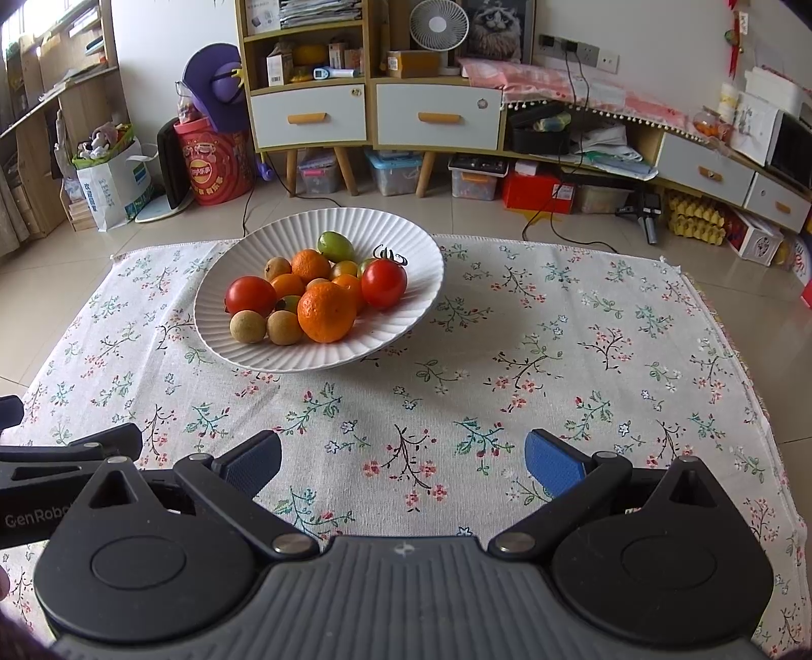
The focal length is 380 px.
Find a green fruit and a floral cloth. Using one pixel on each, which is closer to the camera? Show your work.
Green fruit: pixel (334, 246), depth ≈ 32.5 cm
Floral cloth: pixel (604, 351), depth ≈ 29.3 cm
Comparison: 29.3 < 32.5
Answer: floral cloth
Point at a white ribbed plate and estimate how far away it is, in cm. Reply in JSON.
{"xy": [370, 228], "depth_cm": 35.3}
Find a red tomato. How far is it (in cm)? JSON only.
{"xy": [249, 292], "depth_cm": 26.8}
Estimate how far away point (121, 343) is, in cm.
30.6
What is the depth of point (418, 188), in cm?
115.6
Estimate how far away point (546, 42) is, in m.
0.90
